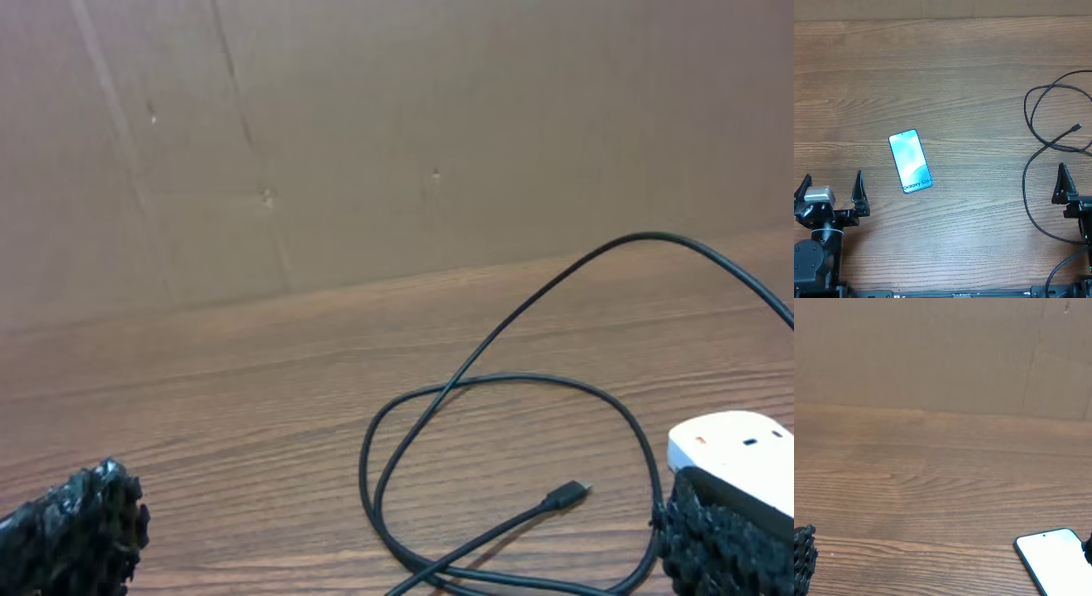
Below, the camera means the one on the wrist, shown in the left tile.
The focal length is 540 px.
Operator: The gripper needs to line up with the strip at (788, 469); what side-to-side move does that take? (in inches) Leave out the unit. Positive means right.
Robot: 6.8
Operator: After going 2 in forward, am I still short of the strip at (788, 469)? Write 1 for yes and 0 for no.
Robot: 1
